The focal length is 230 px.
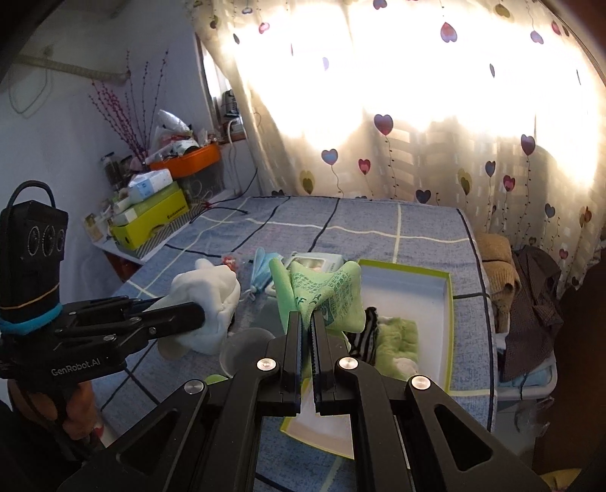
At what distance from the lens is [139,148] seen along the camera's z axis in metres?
0.817

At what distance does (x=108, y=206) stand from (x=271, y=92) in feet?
3.138

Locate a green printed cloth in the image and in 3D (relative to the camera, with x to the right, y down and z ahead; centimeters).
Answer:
(322, 291), at (1.2, 2.0, 13.2)

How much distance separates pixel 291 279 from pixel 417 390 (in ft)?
0.335

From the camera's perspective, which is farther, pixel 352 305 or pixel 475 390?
pixel 475 390

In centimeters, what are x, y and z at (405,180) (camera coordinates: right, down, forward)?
(30.1, -22.4, 60.6)

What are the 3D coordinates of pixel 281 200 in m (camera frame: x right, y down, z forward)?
(-0.063, -0.171, 0.689)

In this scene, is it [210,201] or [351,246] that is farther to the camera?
[210,201]

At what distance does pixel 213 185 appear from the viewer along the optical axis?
34.62 inches

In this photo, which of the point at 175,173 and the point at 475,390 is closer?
the point at 475,390

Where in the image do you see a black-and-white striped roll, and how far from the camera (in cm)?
(369, 333), 25.8 cm

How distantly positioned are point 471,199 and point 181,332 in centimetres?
71.9

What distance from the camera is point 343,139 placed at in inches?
23.27

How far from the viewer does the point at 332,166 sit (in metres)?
0.612

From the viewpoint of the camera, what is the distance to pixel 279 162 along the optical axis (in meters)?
0.686

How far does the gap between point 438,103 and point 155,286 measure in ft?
2.743

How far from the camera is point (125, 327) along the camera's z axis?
10.1cm

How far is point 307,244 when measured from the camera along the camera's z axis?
484 millimetres

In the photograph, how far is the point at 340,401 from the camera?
65 mm
